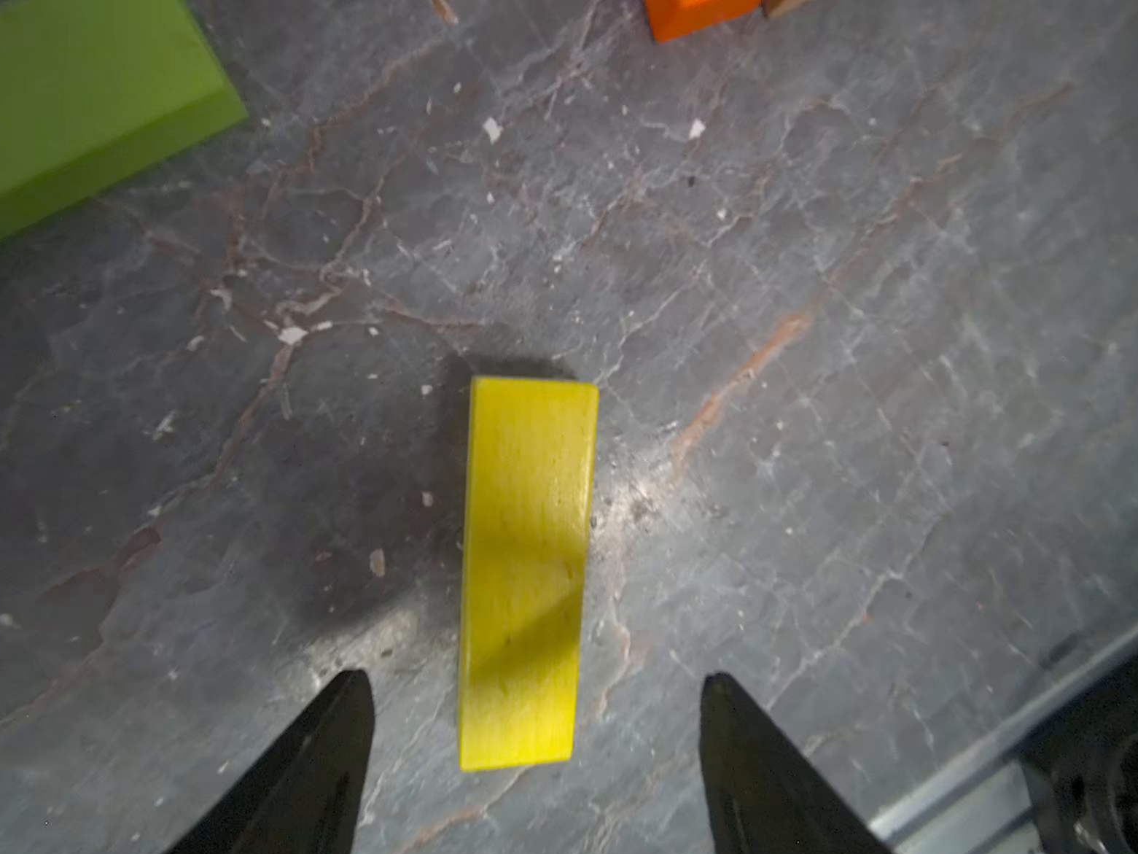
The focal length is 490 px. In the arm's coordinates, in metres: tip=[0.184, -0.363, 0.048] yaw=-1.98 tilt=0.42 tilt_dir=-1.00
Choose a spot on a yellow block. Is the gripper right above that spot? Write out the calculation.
Yellow block: at (532, 417)
Where the gripper would land: (509, 643)
Gap right in the image ≈ 0.006 m
Gap up in the image ≈ 0.051 m
Image right, in the arm's axes = (cos(yaw), sin(yaw)) = (cos(-1.98), sin(-1.98)) = (-0.398, -0.917)
Image up, in the arm's axes = (-sin(yaw), cos(yaw)) = (0.917, -0.398)
Move = gap right × image right + gap up × image up = 0.006 × (-0.398, -0.917) + 0.051 × (0.917, -0.398) = (0.044, -0.026) m
Goal = tip + move = (0.184, -0.363) + (0.044, -0.026) = (0.228, -0.389) m
Length of the move = √(0.044² + (-0.026)²) = 0.051 m
Lined up (within 0.02 m)? 0.051 ≥ 0.02, so no
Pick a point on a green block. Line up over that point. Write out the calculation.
Green block: at (17, 111)
Where the gripper would land: (509, 643)
Gap right in the image ≈ -0.085 m
Gap up in the image ≈ 0.103 m
Image right, in the arm's axes = (cos(yaw), sin(yaw)) = (cos(-1.98), sin(-1.98)) = (-0.398, -0.917)
Image up, in the arm's axes = (-sin(yaw), cos(yaw)) = (0.917, -0.398)
Move = gap right × image right + gap up × image up = -0.085 × (-0.398, -0.917) + 0.103 × (0.917, -0.398) = (0.128, 0.037) m
Goal = tip + move = (0.184, -0.363) + (0.128, 0.037) = (0.312, -0.326) m
Length of the move = √(0.128² + 0.037²) = 0.133 m
Already lined up (within 0.02 m)? 0.133 ≥ 0.02, so no
